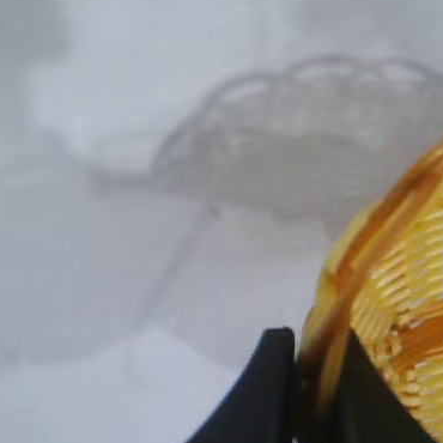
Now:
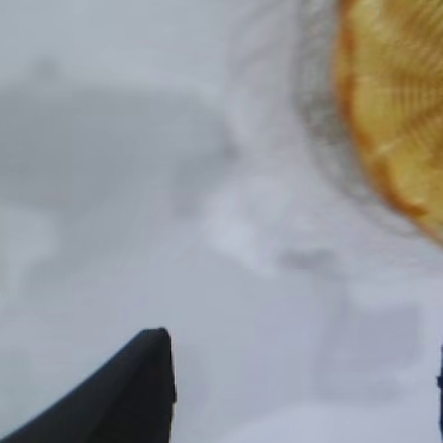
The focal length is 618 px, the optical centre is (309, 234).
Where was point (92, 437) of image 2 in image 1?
on the gripper
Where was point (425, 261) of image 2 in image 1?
hidden
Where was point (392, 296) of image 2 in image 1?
out of view
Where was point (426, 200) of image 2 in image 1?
hidden
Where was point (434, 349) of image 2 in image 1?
out of view
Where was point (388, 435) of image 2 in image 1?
out of view
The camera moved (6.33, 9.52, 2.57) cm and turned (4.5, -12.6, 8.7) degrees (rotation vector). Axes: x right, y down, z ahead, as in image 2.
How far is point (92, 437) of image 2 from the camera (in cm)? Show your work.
In image 1: it moves with the camera, so can't triangulate
Depth by eye ≈ 8.2 cm
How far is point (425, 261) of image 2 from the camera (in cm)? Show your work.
In image 1: hidden, so can't triangulate
Depth by eye ≈ 23.3 cm
